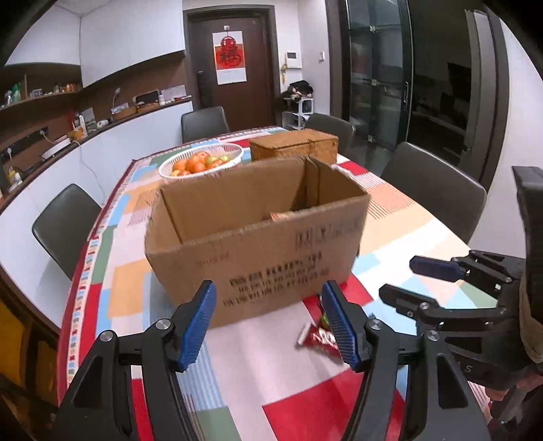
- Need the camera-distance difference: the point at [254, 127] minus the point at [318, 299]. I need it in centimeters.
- 201.9 centimeters farther.
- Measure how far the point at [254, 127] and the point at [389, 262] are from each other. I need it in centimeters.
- Best guess: 240.0 centimeters.
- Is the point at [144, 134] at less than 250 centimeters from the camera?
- Yep
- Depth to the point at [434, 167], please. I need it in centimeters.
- Looks like 47.0 centimeters.
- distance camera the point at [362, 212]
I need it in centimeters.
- About 20.4 centimeters.
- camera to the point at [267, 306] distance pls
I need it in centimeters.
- The depth is 25.2 centimeters.
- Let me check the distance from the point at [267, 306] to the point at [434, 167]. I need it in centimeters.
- I'd say 62.5 centimeters.
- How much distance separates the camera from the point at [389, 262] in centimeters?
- Maybe 31.6 centimeters.
